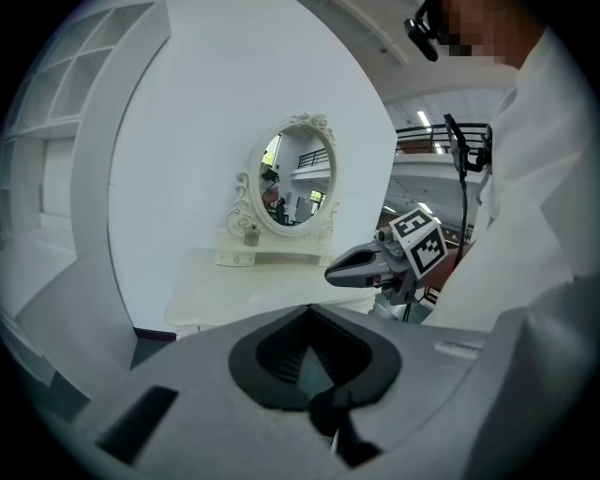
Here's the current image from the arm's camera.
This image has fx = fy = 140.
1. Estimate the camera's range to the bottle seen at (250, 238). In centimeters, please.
63.8 cm
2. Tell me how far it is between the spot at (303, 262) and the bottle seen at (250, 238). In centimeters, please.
35.1 cm
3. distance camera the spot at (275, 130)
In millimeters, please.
583 mm
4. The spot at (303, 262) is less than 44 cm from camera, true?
no
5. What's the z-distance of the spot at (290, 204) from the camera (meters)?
0.760 m
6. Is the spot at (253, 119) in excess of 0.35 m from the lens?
yes
